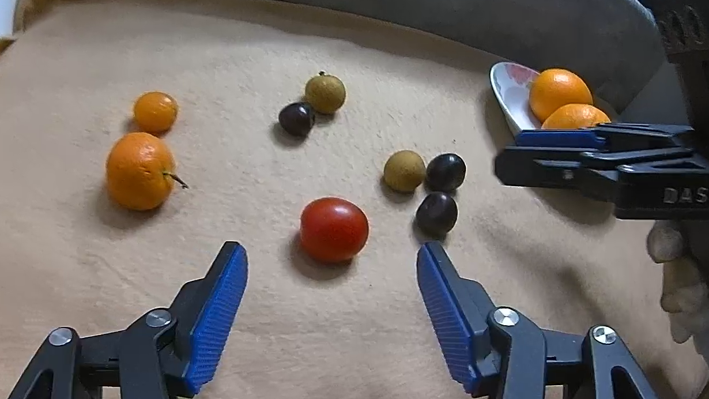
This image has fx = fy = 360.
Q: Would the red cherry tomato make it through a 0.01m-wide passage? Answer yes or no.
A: No.
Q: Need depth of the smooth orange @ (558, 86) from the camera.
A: The camera is 0.30m from the smooth orange @ (558, 86).
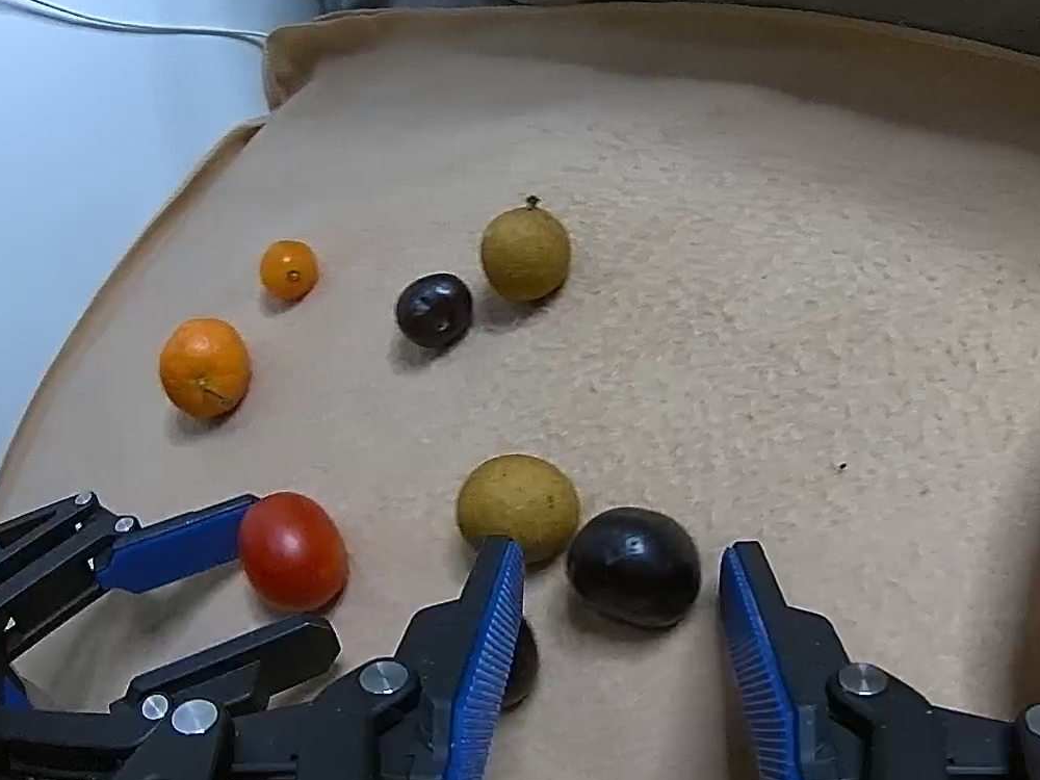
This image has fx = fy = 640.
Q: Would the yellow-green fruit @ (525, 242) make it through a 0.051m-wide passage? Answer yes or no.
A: Yes.
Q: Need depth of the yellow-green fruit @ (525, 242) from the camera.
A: The camera is 0.17m from the yellow-green fruit @ (525, 242).
